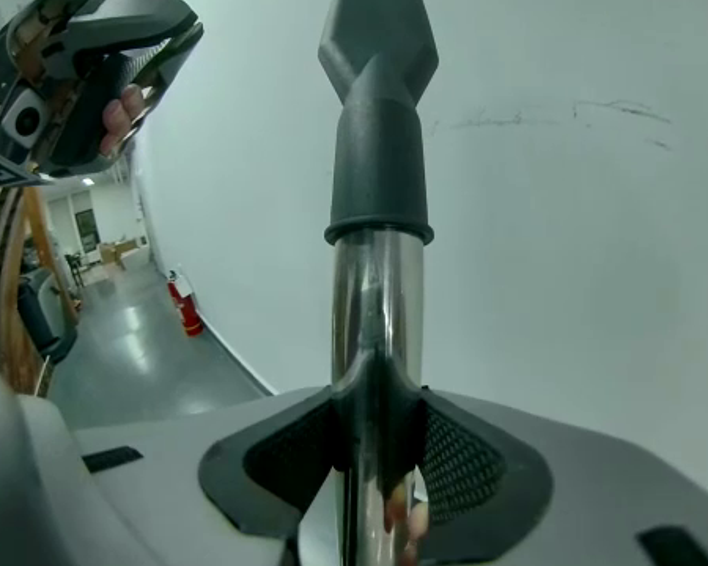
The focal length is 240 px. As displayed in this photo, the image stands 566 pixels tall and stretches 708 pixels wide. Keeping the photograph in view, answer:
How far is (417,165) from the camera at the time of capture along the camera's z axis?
8.9 cm

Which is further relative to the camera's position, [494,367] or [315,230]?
[315,230]

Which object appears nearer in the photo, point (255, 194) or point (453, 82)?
point (453, 82)

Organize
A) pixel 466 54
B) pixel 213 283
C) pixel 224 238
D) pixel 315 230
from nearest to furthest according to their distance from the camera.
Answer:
pixel 466 54, pixel 315 230, pixel 224 238, pixel 213 283

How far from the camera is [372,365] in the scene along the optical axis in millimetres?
85

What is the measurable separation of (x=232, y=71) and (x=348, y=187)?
62.0 centimetres

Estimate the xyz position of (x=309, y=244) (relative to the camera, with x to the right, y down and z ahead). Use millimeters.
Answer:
(-80, -67, 414)

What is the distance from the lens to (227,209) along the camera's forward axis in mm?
608

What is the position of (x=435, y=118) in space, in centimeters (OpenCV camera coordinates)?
(8.1, -17.1, 20.4)

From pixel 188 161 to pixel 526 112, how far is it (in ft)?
3.44

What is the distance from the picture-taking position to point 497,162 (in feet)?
0.60

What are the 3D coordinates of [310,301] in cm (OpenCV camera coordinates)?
(-8.5, 3.6, 46.9)

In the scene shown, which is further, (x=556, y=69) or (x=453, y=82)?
(x=453, y=82)

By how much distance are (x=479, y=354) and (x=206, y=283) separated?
43.34 inches

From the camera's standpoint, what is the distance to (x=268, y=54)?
316 millimetres

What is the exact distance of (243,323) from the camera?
81.3 cm

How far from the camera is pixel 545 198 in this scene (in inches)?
6.56

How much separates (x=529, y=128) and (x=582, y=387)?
286 millimetres

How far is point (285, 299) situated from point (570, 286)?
20.16 inches

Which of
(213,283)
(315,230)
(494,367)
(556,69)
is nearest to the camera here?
(556,69)

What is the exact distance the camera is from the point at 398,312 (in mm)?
85

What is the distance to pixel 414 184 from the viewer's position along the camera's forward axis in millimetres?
88

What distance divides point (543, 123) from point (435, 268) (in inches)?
7.45
